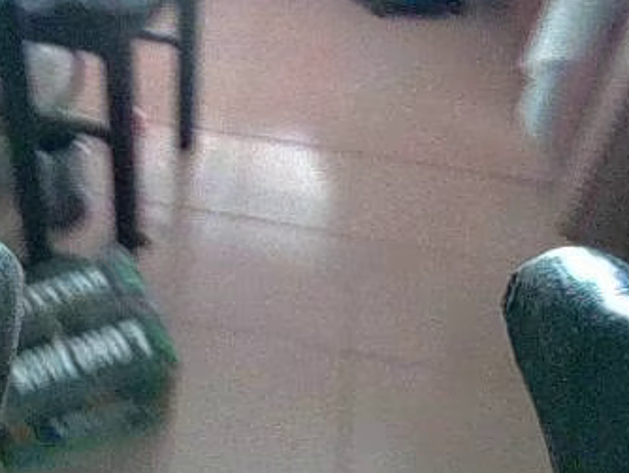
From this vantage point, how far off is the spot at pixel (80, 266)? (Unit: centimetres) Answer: It's 91.0 centimetres away.
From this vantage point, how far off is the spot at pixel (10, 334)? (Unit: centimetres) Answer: It's 9.3 centimetres away.
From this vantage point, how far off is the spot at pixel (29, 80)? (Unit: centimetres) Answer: It's 79.2 centimetres away.
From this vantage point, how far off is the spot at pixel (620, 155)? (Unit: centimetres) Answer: It's 123.8 centimetres away.
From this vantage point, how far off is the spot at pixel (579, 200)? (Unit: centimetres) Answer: It's 130.5 centimetres away.
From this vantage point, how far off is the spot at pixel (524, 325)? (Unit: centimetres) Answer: It's 10.1 centimetres away.
